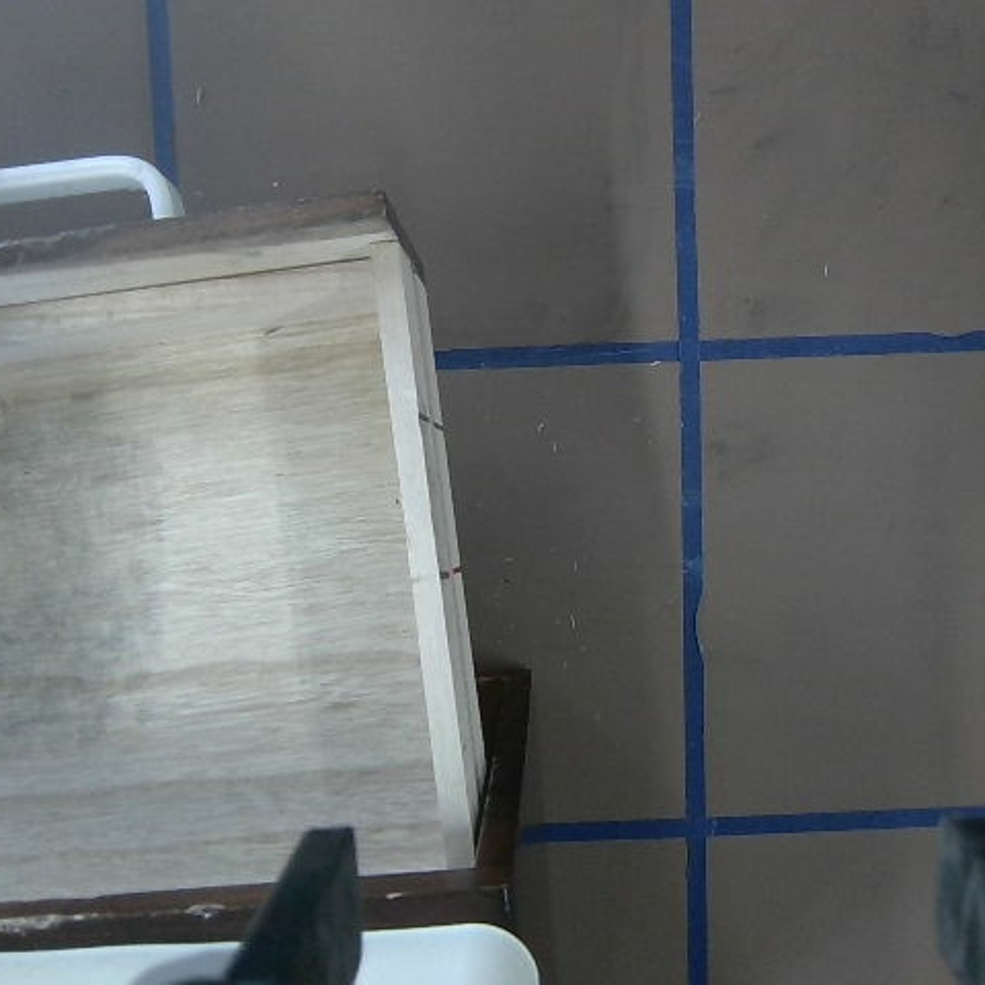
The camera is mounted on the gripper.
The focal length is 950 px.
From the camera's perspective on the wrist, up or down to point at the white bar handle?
up
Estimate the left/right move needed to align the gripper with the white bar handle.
20.0 cm left
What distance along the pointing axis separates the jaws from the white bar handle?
16.7 cm
